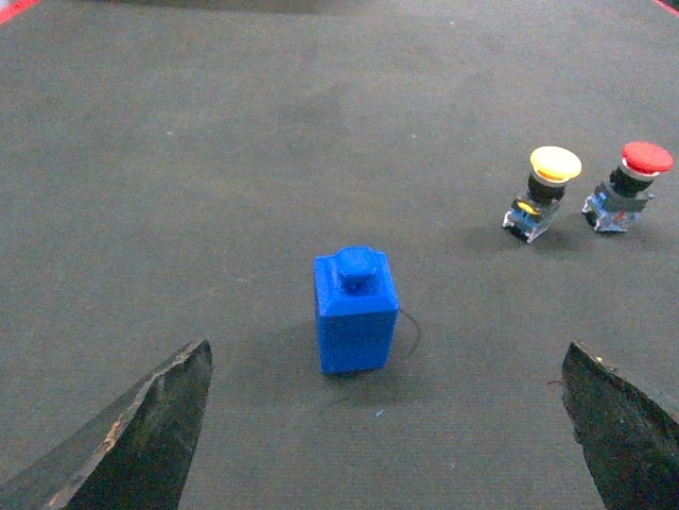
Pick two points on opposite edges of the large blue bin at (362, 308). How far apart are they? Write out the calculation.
True size: about 4.6 cm
Edges: (317, 310), (398, 307)
Size in pixels = sqrt((398 - 317)^2 + (310 - 307)^2) = 81 px
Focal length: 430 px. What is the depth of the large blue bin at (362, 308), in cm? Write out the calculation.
Depth = focal length * true size / size in pixels = 430 * 4.6 / 81 = 24.4 cm
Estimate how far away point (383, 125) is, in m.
0.529
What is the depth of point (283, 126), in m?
0.515
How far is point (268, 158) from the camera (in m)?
0.466
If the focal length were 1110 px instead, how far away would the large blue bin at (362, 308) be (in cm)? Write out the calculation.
Depth = focal length * true size / size in pixels = 1110 * 4.6 / 81 = 63.0 cm
